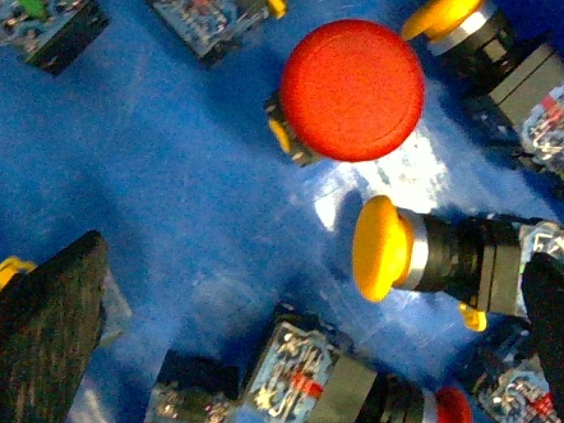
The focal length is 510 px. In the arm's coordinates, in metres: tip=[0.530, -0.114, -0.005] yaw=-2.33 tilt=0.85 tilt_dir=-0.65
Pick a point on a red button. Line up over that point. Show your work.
Red button: pixel (352, 90)
Spot straight below the gripper: (319, 281)
Offset right in the picture ≈ 0.010 m
Offset up in the picture ≈ 0.043 m
Picture right, in the arm's axes = (cos(yaw), sin(yaw)) = (cos(-2.33), sin(-2.33)) = (-0.688, -0.725)
Picture up, in the arm's axes = (-sin(yaw), cos(yaw)) = (0.725, -0.688)
Move = offset right × picture right + offset up × picture up = 0.010 × (-0.688, -0.725) + 0.043 × (0.725, -0.688) = (0.024, -0.037) m
Goal = tip + move = (0.530, -0.114) + (0.024, -0.037) = (0.554, -0.151) m
Length of the move = √(0.024² + (-0.037)²) = 0.044 m
Lined up already (within 0.02 m)? 0.044 ≥ 0.02, so no
